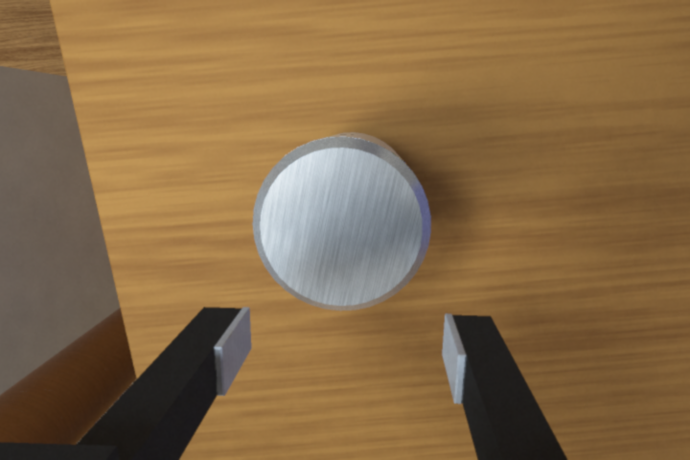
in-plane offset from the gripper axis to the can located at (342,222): left: 0.4 cm and up: 3.0 cm
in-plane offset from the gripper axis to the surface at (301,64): left: 3.7 cm and up: 10.1 cm
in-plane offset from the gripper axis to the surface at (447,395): right: 5.9 cm and down: 12.4 cm
